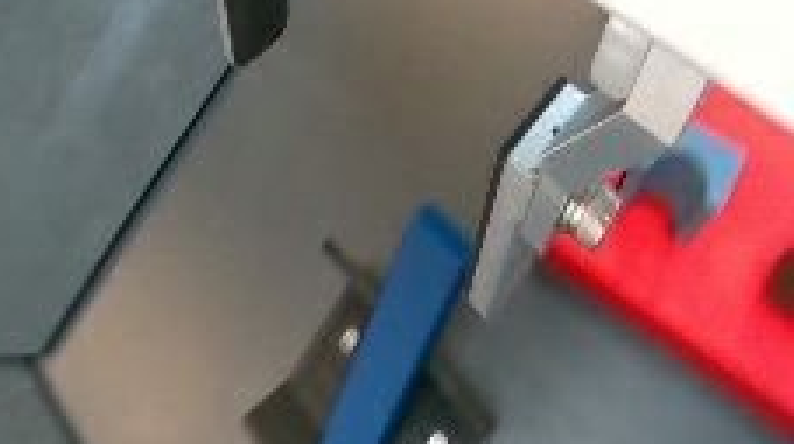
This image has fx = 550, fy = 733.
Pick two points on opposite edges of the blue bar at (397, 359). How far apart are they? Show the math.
Actual span: about 3.5 cm
Edges: (362, 345), (420, 369)
Span in pixels = sqrt((420 - 362)^2 + (369 - 345)^2) = 63 px
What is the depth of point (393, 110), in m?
0.397
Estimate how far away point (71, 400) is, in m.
0.435
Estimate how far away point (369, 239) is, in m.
0.386
